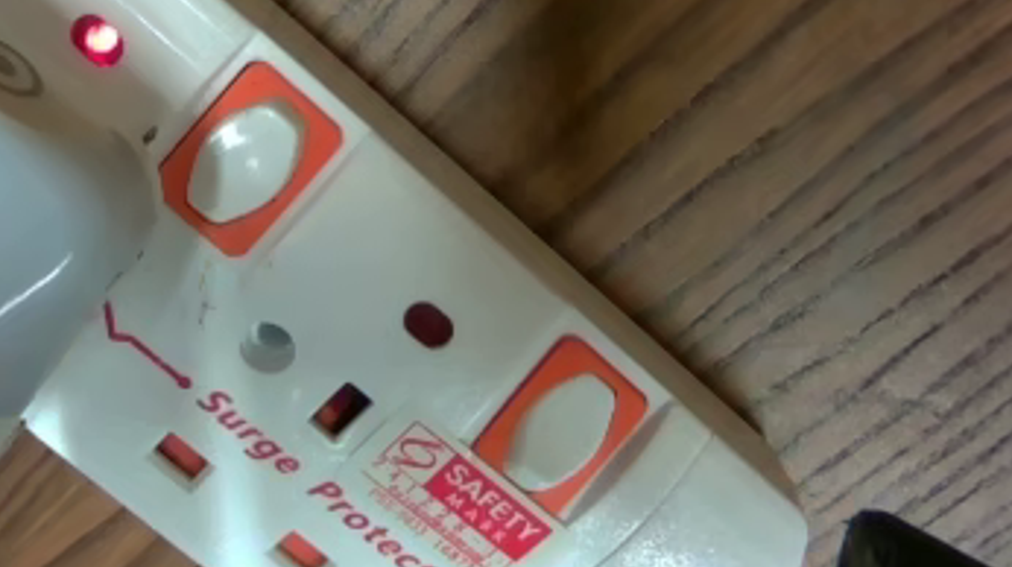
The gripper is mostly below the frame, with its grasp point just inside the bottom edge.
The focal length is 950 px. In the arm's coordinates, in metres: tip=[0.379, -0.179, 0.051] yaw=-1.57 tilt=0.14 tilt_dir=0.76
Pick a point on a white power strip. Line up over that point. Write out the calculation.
White power strip: pixel (358, 393)
Spot straight below the gripper: (401, 401)
Error right in the image ≈ -0.005 m
Error up in the image ≈ 0.001 m
Image right, in the arm's axes = (cos(yaw), sin(yaw)) = (cos(-1.57), sin(-1.57)) = (0.001, -1.000)
Image up, in the arm's axes = (-sin(yaw), cos(yaw)) = (1.000, 0.001)
Move = error right × image right + error up × image up = -0.005 × (0.001, -1.000) + 0.001 × (1.000, 0.001) = (0.001, 0.005) m
New position = tip + move = (0.379, -0.179) + (0.001, 0.005) = (0.380, -0.174) m
Distance to move = √(0.001² + 0.005²) = 0.005 m
Already lined up (within 0.02 m)? 0.005 < 0.02, so yes
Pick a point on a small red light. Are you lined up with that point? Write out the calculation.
Small red light: pixel (97, 36)
Spot straight below the gripper: (401, 401)
Error right in the image ≈ -0.037 m
Error up in the image ≈ 0.046 m
Image right, in the arm's axes = (cos(yaw), sin(yaw)) = (cos(-1.57), sin(-1.57)) = (0.001, -1.000)
Image up, in the arm's axes = (-sin(yaw), cos(yaw)) = (1.000, 0.001)
Move = error right × image right + error up × image up = -0.037 × (0.001, -1.000) + 0.046 × (1.000, 0.001) = (0.046, 0.037) m
New position = tip + move = (0.379, -0.179) + (0.046, 0.037) = (0.425, -0.142) m
Distance to move = √(0.046² + 0.037²) = 0.059 m
Lined up (within 0.02 m)? 0.059 ≥ 0.02, so no
